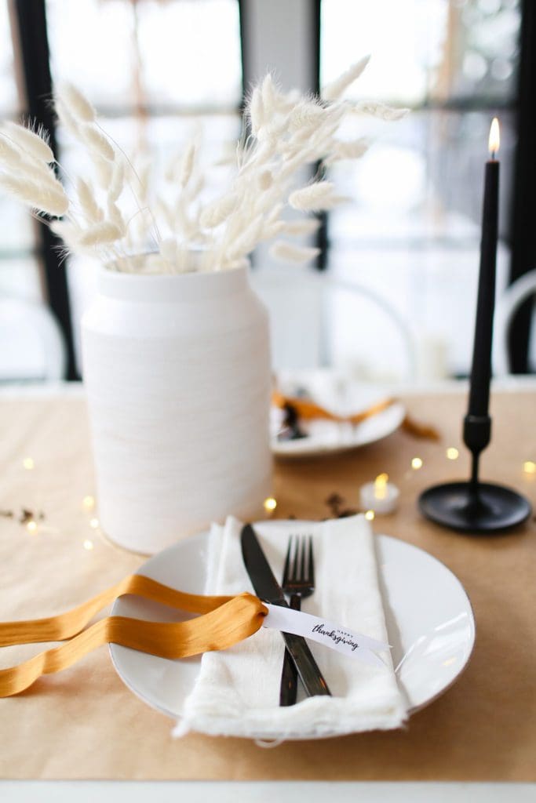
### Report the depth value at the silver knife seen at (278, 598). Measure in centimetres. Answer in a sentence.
Its depth is about 86.2 cm.

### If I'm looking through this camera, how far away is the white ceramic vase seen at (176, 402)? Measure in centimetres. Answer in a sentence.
Its depth is about 95.2 cm.

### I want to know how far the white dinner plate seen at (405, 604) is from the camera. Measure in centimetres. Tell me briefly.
87.3 cm, roughly.

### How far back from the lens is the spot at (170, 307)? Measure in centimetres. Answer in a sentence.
I'd estimate 93.9 cm.

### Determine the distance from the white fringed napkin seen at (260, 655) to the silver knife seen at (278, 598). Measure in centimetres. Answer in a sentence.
That's roughly 6.3 cm.

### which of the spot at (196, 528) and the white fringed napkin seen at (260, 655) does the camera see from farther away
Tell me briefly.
The spot at (196, 528), I'd say.

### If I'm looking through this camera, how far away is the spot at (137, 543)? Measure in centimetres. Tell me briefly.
Around 100.1 cm.

